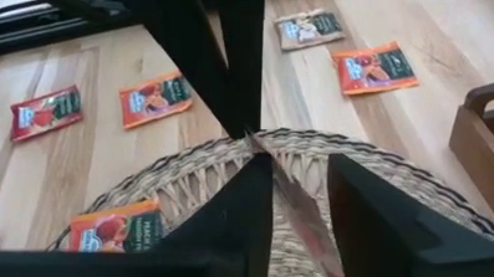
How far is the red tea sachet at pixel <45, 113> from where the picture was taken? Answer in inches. Estimated at 17.6 in.
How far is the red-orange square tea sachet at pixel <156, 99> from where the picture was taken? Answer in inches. Estimated at 17.2 in.
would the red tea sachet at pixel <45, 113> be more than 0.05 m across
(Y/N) Y
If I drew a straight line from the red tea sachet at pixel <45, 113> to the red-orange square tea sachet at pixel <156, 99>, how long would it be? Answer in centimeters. Somewhere around 12.7 cm.
